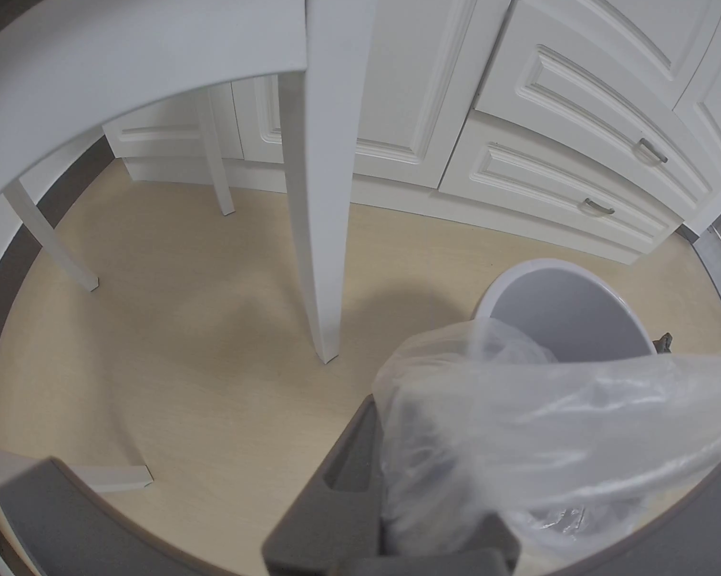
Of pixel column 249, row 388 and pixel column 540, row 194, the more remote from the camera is pixel column 540, row 194.
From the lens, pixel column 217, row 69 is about 4.6 cm away.
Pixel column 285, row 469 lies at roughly 28.0 cm from the camera.
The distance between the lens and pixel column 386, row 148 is 40.1 cm.
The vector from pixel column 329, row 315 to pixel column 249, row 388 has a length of 20.3 cm.
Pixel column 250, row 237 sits 46.0 cm from the camera.
